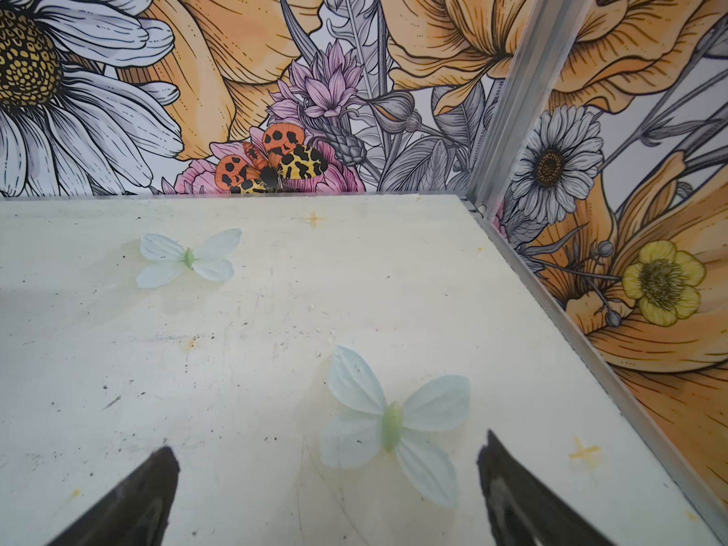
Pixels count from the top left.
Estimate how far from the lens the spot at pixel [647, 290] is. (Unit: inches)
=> 11.5 in from the camera.
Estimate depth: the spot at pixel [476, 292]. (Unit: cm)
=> About 30.0 cm from the camera.
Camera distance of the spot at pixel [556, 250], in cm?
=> That's 38.0 cm.
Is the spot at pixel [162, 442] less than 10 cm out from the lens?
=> No.
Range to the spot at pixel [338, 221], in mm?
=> I'd say 352 mm.
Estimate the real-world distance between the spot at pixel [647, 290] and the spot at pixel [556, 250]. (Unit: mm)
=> approx 98 mm
